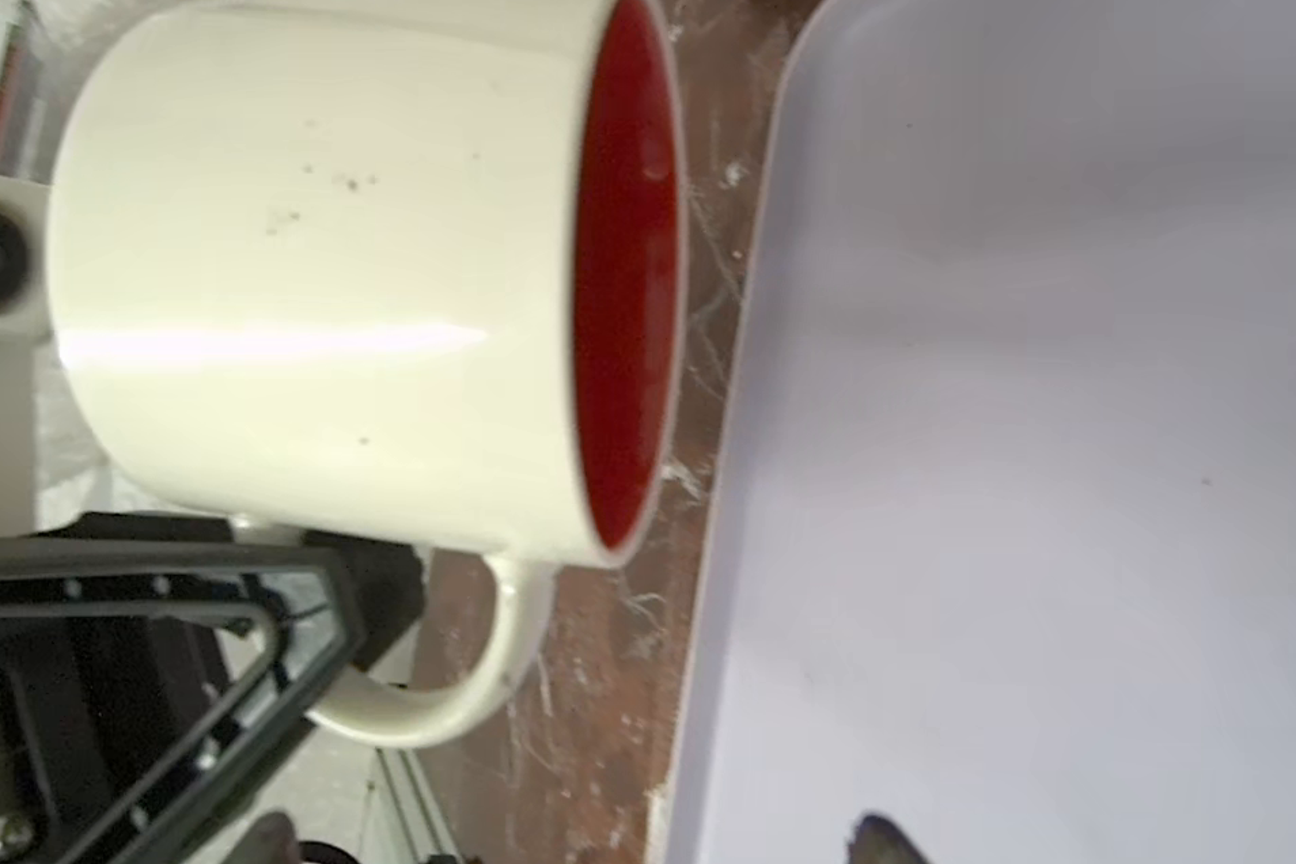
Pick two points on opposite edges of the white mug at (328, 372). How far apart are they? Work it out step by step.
True size ~ 9.8 cm
Edges: (76, 397), (681, 338)
Size in the image = sqrt((681 - 76)**2 + (397 - 338)**2) = 608 px
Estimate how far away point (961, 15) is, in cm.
24.8
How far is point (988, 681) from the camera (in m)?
0.204
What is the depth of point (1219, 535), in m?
0.163
